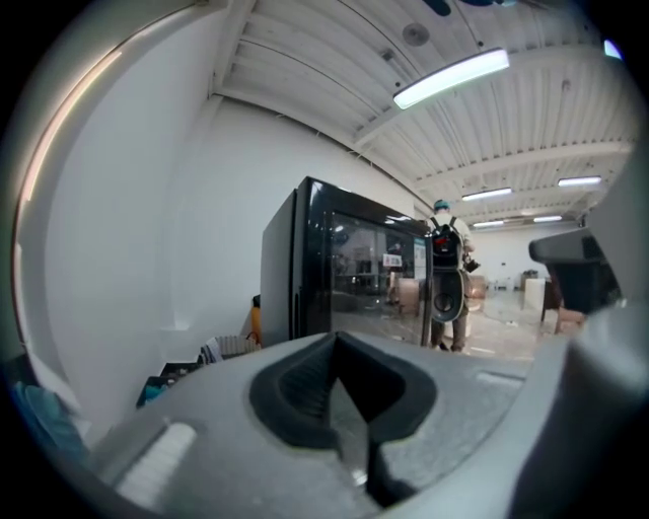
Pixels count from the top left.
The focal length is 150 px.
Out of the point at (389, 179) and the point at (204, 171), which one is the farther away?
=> the point at (389, 179)
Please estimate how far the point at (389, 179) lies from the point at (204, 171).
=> ~2.97 m
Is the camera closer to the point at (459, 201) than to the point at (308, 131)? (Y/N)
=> N
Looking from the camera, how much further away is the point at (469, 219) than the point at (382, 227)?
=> ~4.25 m
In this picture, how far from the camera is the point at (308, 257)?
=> ~0.19 m
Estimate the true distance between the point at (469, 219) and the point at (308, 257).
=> ~6.97 m
